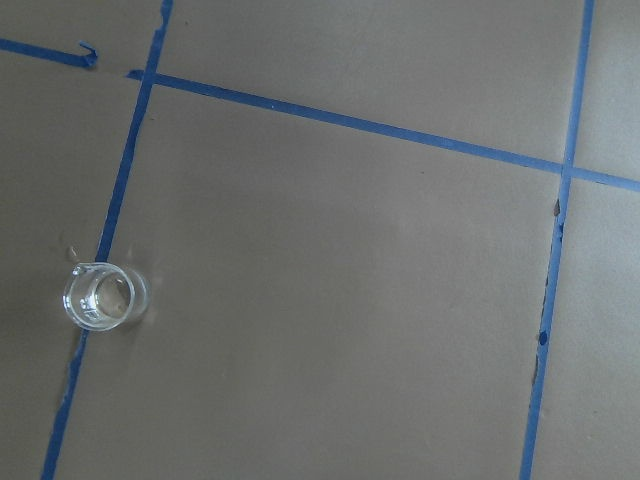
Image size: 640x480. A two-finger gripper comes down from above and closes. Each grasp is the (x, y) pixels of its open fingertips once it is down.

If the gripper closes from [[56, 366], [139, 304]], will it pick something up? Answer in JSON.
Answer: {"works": false, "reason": "finger_hits_object"}

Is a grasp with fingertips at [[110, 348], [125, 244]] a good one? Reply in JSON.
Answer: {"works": true}

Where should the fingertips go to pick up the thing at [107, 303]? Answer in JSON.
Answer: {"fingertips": [[109, 249], [113, 341]]}

